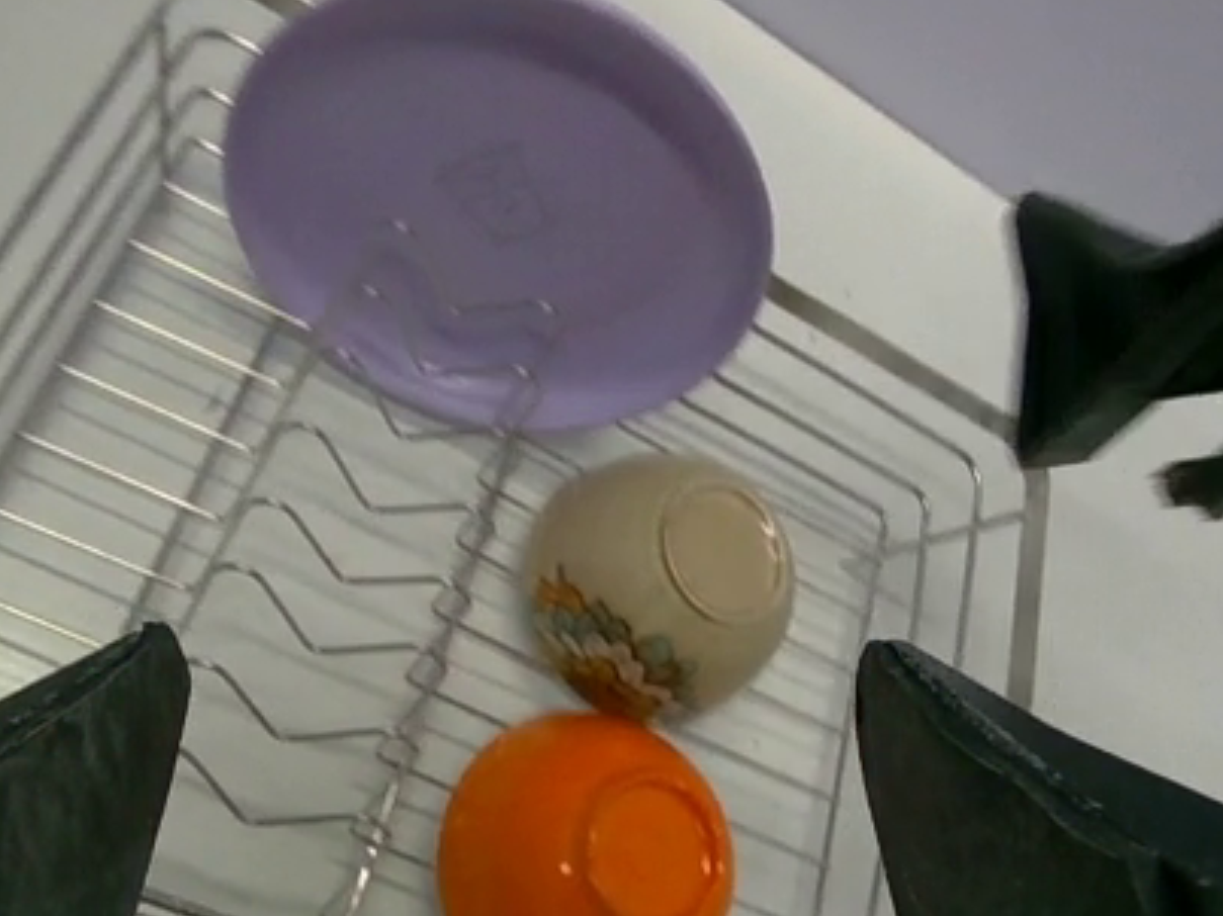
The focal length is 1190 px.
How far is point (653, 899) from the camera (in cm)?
40.1
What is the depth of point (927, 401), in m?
0.663
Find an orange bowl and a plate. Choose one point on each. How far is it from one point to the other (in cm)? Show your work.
Orange bowl: pixel (584, 835), depth: about 39.8 cm
Plate: pixel (502, 198), depth: about 43.6 cm
Offset across the image: about 22.5 cm
Depth offset = 43.6 - 39.8 = 3.8 cm
Distance = sqrt(offset across the image^2 + depth offset^2) = sqrt(22.5^2 + 3.8^2) = 22.8 cm
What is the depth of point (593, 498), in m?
0.456
